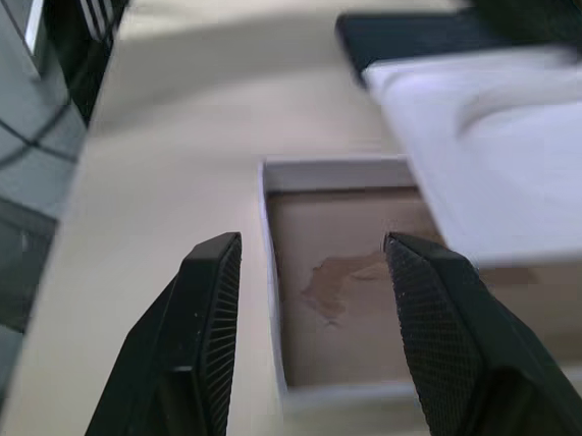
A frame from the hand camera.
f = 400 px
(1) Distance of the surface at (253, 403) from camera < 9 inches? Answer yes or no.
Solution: yes
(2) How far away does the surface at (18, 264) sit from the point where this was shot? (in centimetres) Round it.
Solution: 29 centimetres
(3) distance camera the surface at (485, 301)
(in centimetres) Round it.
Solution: 7 centimetres
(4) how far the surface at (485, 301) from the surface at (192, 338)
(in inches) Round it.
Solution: 2 inches
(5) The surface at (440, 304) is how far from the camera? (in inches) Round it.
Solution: 3 inches
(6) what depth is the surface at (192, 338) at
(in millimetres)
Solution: 62 millimetres
